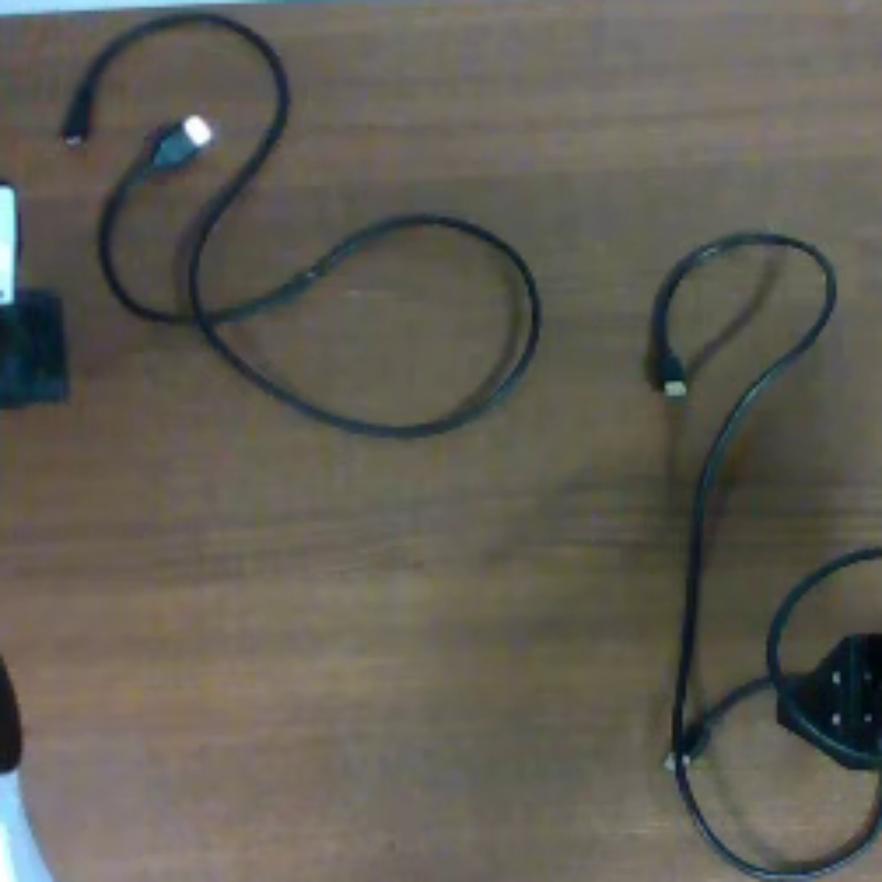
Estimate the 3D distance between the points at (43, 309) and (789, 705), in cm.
47.4
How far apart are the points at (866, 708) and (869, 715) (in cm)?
0.4
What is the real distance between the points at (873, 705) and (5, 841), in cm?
39.8
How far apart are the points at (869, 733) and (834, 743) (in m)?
0.019
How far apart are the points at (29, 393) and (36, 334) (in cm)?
3.4
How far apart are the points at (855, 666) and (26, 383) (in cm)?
49.2
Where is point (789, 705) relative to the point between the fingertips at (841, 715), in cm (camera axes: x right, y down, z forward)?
-3.3, -1.0, -3.9
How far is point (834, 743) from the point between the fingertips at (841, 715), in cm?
8.6
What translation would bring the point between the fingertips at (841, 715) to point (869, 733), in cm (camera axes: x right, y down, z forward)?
-0.1, -0.2, -9.4
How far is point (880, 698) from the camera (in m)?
0.777
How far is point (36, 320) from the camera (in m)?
0.909
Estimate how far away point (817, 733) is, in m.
0.807
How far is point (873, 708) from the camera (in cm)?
77.3
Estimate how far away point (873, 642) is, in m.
0.779
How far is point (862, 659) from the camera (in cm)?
77.4
